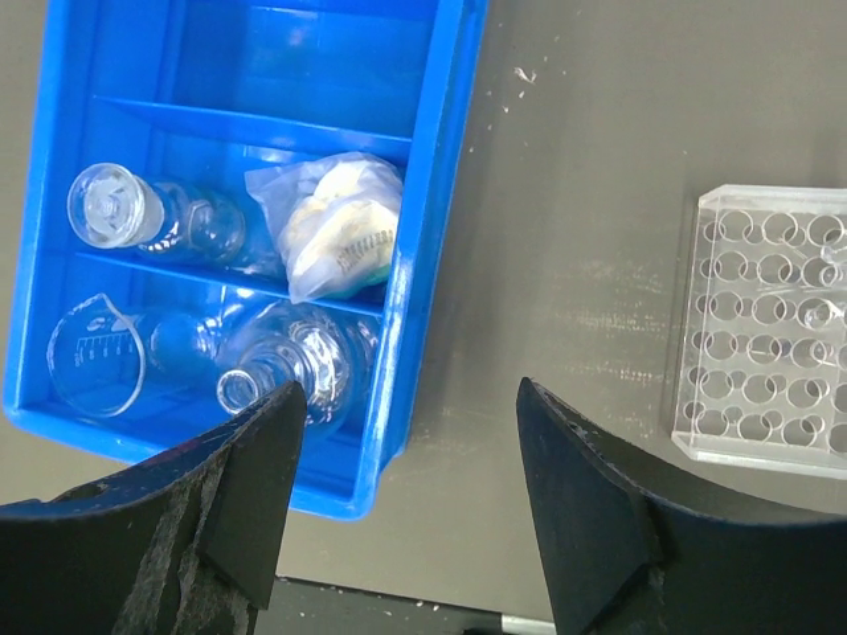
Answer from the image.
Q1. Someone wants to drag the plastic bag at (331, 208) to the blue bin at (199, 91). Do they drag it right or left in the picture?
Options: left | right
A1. left

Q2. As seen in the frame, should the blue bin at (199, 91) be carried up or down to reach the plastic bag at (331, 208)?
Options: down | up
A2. down

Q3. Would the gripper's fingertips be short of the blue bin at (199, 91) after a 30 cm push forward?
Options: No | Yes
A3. No

